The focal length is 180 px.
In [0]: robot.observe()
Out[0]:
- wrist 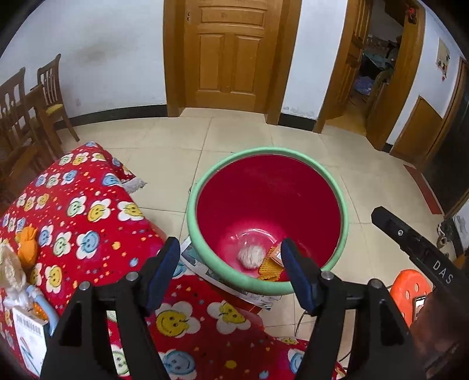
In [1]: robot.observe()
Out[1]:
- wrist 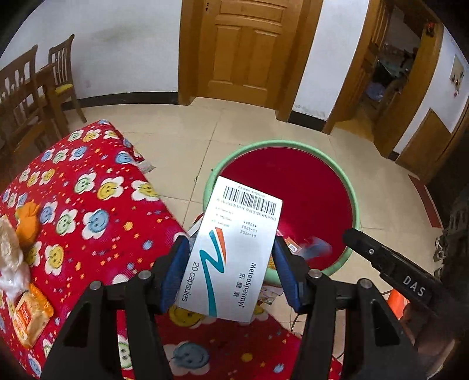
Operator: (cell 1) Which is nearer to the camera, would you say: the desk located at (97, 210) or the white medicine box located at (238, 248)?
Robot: white medicine box
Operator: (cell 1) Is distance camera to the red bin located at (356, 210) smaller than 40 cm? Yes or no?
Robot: yes
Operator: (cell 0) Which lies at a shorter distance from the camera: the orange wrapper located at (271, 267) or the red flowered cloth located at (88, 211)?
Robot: red flowered cloth
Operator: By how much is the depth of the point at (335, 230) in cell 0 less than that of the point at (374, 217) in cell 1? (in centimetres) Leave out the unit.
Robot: 68.7
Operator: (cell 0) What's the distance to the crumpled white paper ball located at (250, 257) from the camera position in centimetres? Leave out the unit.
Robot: 40.3
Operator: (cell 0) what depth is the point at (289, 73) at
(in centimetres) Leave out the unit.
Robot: 111.7
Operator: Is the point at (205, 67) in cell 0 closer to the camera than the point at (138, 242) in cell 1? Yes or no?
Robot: no
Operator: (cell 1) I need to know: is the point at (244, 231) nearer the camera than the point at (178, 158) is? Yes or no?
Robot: yes
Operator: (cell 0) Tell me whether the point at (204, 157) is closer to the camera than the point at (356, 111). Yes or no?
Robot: yes
